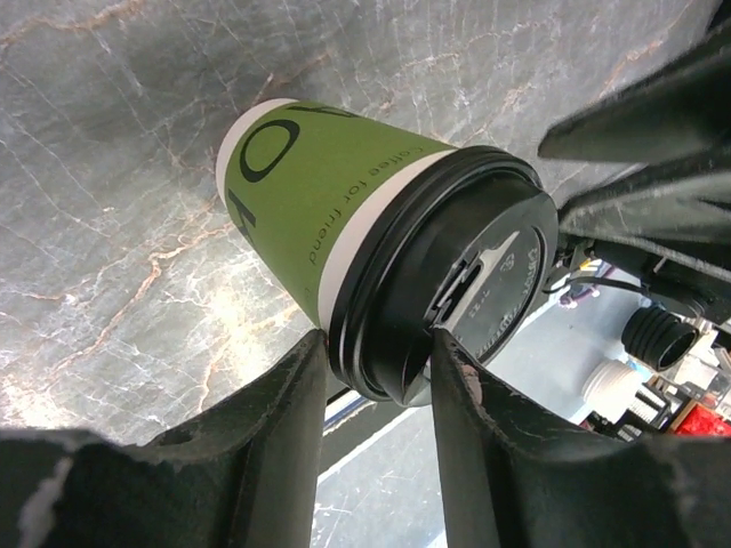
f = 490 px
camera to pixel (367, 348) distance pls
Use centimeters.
13.6 centimeters
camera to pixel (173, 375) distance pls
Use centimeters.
24.5 centimeters
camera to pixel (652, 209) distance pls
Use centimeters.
15.5 centimeters
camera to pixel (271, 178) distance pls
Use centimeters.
16.7 centimeters
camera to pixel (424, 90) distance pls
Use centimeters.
25.8 centimeters
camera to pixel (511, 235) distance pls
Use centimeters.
14.0 centimeters
